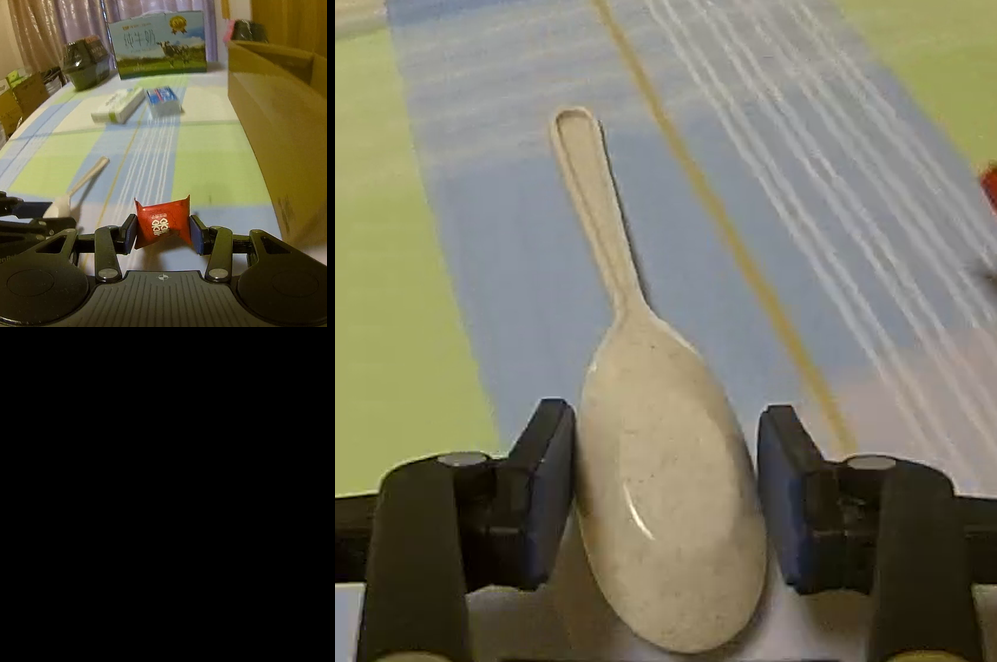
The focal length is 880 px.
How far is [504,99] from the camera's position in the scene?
24.4cm

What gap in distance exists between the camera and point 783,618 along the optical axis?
16.0 centimetres

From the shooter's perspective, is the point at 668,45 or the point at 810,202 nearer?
the point at 810,202

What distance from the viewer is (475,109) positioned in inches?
9.51

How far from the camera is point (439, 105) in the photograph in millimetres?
242

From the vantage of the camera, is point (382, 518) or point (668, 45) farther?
point (668, 45)

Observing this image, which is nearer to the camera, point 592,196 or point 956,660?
point 956,660

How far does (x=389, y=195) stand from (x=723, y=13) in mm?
121

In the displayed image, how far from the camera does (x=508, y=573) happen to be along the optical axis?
106 mm

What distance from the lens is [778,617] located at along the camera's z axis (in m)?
0.160

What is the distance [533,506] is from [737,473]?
5.0 centimetres

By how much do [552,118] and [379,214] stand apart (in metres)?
0.056

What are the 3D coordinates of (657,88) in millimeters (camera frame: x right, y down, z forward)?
(-2, -70, 248)

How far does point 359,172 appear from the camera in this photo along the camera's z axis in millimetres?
227

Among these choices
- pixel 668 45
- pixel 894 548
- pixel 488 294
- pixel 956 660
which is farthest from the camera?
pixel 668 45

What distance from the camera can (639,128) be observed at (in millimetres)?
238

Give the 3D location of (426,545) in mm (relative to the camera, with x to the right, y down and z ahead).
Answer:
(-24, 22, 85)

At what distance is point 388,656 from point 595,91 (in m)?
0.203

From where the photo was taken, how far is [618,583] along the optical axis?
0.472 feet

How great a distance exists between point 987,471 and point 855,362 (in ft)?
0.129

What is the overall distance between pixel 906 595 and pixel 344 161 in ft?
0.659

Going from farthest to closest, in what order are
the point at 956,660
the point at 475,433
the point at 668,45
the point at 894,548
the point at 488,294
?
the point at 668,45 > the point at 488,294 > the point at 475,433 > the point at 894,548 > the point at 956,660

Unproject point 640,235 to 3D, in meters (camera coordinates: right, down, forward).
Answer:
(-0.006, -0.024, 0.218)
